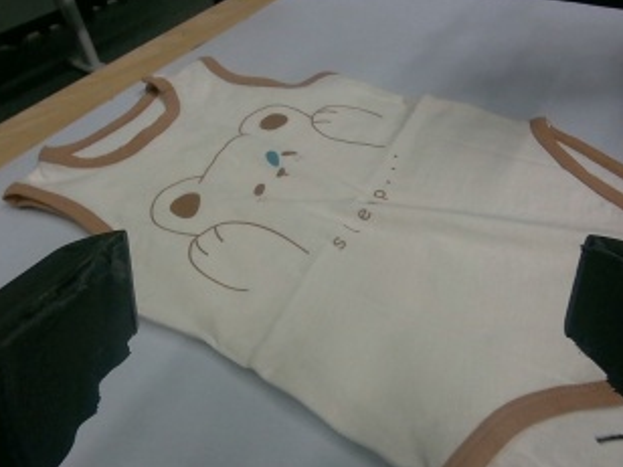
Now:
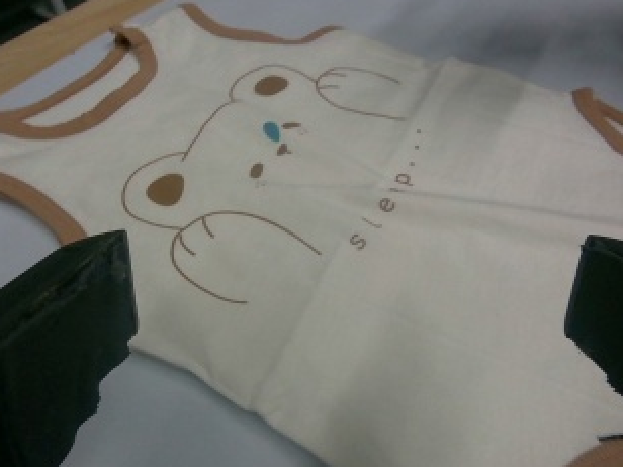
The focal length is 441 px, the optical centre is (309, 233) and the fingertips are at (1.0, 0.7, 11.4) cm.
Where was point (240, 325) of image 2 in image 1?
[242, 306]
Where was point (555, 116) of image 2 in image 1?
[513, 140]
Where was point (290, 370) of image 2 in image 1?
[280, 339]
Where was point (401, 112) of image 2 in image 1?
[381, 140]
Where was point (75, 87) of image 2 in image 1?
[114, 127]
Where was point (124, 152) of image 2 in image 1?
[152, 177]
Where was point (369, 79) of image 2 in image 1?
[356, 115]
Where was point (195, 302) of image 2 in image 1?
[207, 290]
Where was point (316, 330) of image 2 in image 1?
[302, 310]
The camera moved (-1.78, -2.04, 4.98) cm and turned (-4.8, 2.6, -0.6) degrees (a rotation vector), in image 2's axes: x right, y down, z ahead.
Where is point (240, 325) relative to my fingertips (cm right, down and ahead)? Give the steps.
Match in image 1: (242, 306)
Lens distortion: small
Corrected for the turn = (242, 306) rotated by (4.8, -2.6, 0.6) degrees = (222, 268)
Disparity in y = 268 - 325 = -57 px
Pixels from centre = 268 - 233 = 35 px
Depth = (focal length * move down - pixels from centre * move ahead) / disparity = (441 * (-2.04) - 35 * 4.98) / (-57) = (-899.64 - 174.3) / (-57) = -1073.94 / (-57) = 18.8 cm
Right of the camera = (x - centre x) * depth / focal length = (240 - 309) * 18.8 / 441 = -2.9 cm
Down from the camera = (y - centre y) * depth / focal length = (325 - 233) * 18.8 / 441 = 3.9 cm
From the fingertips = (right, down, depth) - fingertips = (-2.9, 3.9, 18.8) - (1.0, 0.7, 11.4) = (-3.9, 3.2, 7.4) cm
Is that point where the fingertips would close? no
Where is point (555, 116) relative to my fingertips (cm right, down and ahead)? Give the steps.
Match in image 1: (513, 140)
Lens distortion: small
Corrected for the turn = (513, 140) rotated by (4.8, -2.6, 0.6) degrees = (494, 105)
Disparity in x = 494 - 555 = -61 px
Pixels from centre = 494 - 309 = 185 px
Depth = (focal length * move right - pixels from centre * move ahead) / disparity = (441 * (-1.78) - 185 * 4.98) / (-61) = (-784.98 - 921.3) / (-61) = -1706.28 / (-61) = 28.0 cm
Right of the camera = (x - centre x) * depth / focal length = (555 - 309) * 28.0 / 441 = 15.6 cm
Down from the camera = (y - centre y) * depth / focal length = (116 - 233) * 28.0 / 441 = -7.4 cm
From the fingertips = (right, down, depth) - fingertips = (15.6, -7.4, 28.0) - (1.0, 0.7, 11.4) = (14.6, -8.1, 16.6) cm
Is that point where the fingertips would close? no
